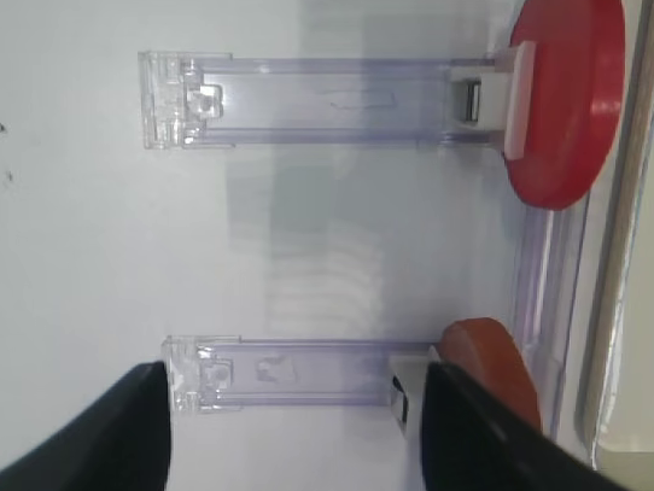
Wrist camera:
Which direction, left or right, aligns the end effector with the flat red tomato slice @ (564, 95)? right
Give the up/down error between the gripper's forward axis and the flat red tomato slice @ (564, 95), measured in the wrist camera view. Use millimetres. 47 up
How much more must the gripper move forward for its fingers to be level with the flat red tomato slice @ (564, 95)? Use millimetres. 86
